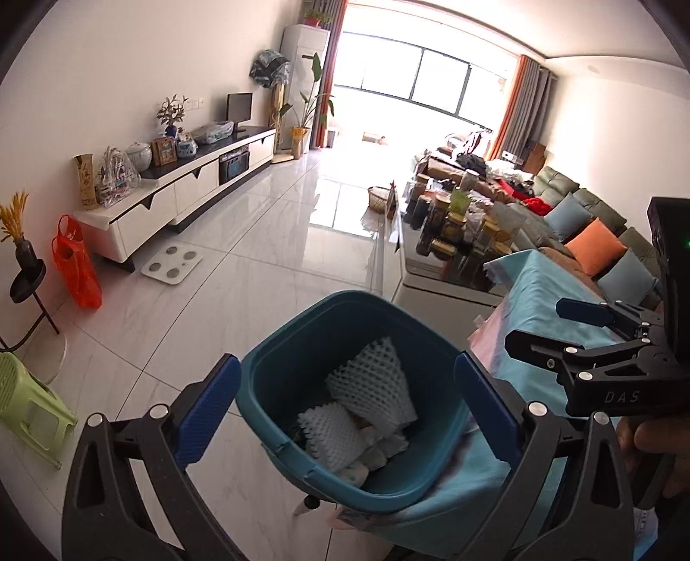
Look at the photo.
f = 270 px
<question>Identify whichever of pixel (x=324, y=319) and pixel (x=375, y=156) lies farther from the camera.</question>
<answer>pixel (x=375, y=156)</answer>
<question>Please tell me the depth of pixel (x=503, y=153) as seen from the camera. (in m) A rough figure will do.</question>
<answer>2.9</answer>
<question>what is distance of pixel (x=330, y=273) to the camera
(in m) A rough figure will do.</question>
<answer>1.4</answer>
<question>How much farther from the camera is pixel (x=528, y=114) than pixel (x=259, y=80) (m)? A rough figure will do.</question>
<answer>0.3</answer>
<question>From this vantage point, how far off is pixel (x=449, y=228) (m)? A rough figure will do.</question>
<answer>1.0</answer>
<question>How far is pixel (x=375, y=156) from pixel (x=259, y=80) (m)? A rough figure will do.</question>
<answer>2.1</answer>
